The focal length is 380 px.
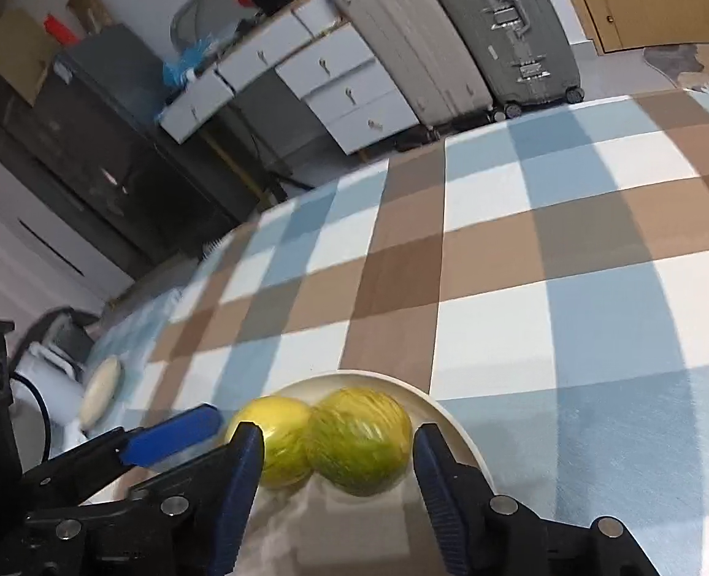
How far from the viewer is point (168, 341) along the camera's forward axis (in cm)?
43.5

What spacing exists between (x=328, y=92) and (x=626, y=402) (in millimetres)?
1618

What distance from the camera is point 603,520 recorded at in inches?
2.36

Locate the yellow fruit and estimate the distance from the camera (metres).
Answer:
(281,440), 0.171 metres

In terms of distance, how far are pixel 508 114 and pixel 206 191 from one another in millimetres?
1534

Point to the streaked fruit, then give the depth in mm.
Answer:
(359,440), 146 mm

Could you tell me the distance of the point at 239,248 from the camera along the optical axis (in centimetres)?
47.8

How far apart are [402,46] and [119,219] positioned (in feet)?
6.788

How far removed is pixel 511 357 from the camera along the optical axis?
0.573 ft

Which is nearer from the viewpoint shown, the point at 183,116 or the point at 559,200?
the point at 559,200

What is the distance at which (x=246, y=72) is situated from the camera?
141.0 centimetres

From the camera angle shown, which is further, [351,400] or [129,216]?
[129,216]

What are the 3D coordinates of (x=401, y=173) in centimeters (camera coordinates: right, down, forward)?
(4.7, -11.4, 36.1)

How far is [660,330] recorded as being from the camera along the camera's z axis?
0.134 metres

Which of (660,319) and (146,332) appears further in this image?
(146,332)

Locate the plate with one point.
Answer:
[456,433]

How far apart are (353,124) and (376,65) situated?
1.014 ft

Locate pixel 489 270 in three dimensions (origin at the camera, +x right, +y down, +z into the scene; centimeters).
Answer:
(8.2, -1.2, 22.0)

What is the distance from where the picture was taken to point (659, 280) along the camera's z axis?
0.149 metres

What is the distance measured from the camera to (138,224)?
7.295ft
